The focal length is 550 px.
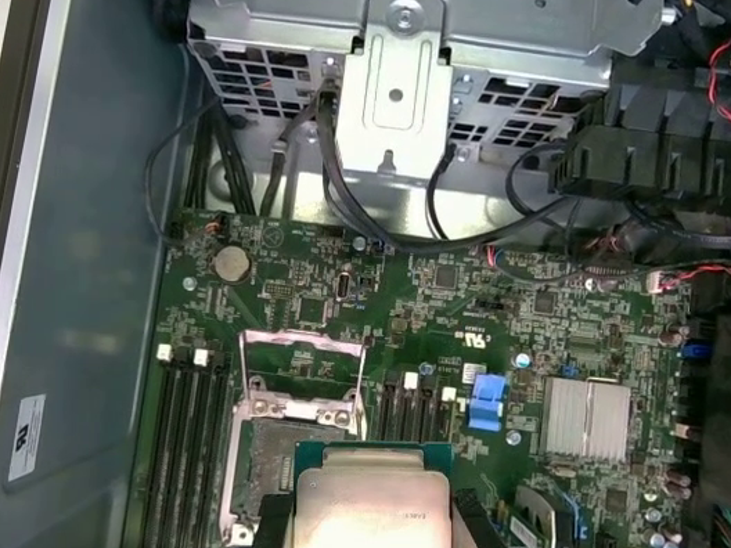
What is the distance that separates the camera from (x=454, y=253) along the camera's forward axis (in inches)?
12.67

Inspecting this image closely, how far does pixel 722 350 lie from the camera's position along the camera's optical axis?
0.287 metres

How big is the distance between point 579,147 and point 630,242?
0.320 feet

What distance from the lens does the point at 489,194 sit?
0.341 metres

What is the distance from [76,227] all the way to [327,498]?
13.9cm

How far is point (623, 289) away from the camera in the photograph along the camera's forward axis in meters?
0.323

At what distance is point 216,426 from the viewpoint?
300 mm

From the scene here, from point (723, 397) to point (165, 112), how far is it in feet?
1.062

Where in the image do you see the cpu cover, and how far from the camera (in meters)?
(303, 339), 0.312 meters

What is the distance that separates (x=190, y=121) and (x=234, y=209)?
0.058 metres

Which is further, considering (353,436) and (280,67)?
(353,436)

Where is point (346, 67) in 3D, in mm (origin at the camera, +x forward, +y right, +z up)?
(247, -8, 92)

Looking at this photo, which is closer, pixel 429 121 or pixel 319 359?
pixel 429 121

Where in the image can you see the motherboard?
(453,303)

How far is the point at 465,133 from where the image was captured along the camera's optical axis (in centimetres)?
32.5

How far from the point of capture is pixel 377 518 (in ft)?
0.478

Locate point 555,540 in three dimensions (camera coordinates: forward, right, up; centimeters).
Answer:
(23.8, 8.3, -11.6)

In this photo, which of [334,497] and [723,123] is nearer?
[334,497]

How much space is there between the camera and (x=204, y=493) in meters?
0.296
